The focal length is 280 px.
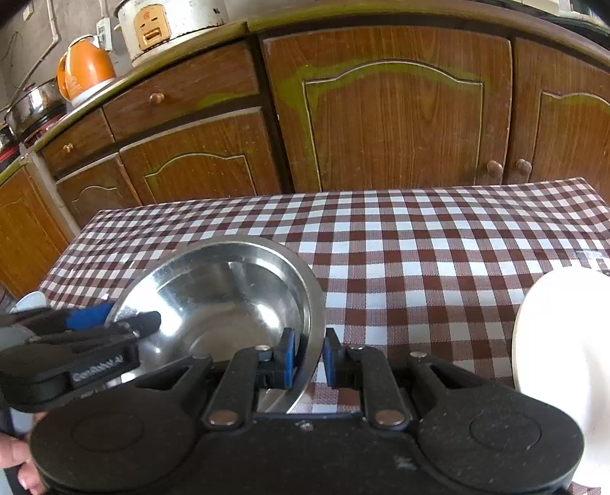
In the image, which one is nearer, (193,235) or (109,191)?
(193,235)

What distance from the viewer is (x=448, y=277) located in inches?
8.33

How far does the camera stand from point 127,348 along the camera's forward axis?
131mm

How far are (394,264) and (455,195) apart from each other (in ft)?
0.509

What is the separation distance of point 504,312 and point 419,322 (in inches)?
2.89

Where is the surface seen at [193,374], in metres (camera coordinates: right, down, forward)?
(-0.033, 0.032, 0.075)

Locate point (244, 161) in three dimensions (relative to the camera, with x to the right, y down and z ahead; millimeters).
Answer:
(-113, -192, 483)

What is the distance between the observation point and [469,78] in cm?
28.3

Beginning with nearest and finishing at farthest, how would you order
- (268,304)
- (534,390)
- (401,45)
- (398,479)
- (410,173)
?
(398,479) < (534,390) < (268,304) < (401,45) < (410,173)

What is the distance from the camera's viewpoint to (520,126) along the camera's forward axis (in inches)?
11.89

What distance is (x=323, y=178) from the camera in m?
0.462

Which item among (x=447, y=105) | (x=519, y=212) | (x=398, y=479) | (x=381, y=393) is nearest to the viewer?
(x=398, y=479)

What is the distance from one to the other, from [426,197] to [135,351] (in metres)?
0.322

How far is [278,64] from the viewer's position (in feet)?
1.110

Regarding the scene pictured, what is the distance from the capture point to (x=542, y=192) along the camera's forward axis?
0.280 metres

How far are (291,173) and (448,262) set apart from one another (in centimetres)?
33.0

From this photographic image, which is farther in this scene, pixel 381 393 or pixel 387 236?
pixel 387 236

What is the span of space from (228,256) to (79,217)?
849 millimetres

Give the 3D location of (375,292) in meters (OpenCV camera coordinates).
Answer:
(0.054, 0.020, 0.217)

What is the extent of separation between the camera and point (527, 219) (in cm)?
24.2

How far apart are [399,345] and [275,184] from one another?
404 millimetres

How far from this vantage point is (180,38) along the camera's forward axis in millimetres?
413
